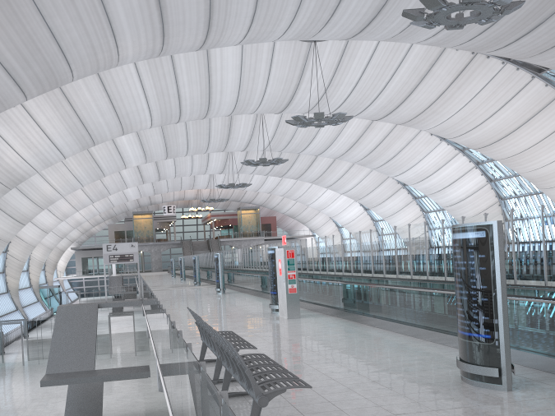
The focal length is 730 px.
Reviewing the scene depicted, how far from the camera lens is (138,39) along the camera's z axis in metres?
30.6

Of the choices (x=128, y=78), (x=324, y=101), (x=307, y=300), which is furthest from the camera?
(x=324, y=101)

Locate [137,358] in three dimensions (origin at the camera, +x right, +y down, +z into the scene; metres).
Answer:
(-9.68, 10.46, 50.17)

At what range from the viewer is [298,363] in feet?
35.4

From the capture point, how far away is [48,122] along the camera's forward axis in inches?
1729

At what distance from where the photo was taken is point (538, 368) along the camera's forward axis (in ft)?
29.8

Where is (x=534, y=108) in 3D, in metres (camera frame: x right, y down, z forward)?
(17.35, -6.73, 49.49)

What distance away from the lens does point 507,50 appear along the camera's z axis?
3720cm

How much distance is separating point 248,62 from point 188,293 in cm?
1633

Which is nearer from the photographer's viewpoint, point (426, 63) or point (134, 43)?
point (134, 43)

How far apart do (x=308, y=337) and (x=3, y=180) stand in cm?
3687

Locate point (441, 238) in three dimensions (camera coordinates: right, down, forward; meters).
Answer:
(3.55, 0.67, 15.73)

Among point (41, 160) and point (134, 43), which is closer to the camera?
point (134, 43)

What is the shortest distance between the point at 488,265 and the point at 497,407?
1630mm

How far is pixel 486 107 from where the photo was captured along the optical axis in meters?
50.1

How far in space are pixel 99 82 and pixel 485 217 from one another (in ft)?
110

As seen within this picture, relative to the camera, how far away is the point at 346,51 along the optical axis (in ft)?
149

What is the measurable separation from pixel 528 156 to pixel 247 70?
22339 millimetres

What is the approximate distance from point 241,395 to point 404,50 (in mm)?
39978

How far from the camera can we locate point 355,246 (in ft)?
71.5

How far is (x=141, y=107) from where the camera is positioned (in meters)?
46.5

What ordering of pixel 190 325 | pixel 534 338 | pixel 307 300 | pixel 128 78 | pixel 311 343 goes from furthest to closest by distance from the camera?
pixel 128 78 → pixel 307 300 → pixel 190 325 → pixel 311 343 → pixel 534 338

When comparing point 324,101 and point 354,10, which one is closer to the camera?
point 354,10
